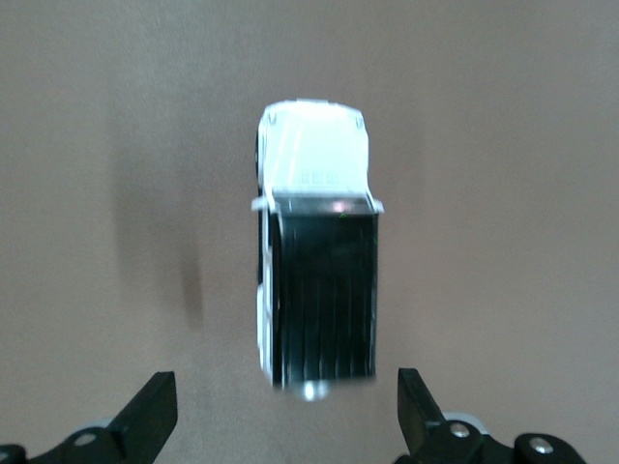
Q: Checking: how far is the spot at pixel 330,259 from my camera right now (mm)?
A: 134
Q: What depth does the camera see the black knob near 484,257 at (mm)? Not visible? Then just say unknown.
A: unknown
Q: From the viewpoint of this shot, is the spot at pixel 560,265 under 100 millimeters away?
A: nope
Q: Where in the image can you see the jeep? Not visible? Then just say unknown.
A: 314,251
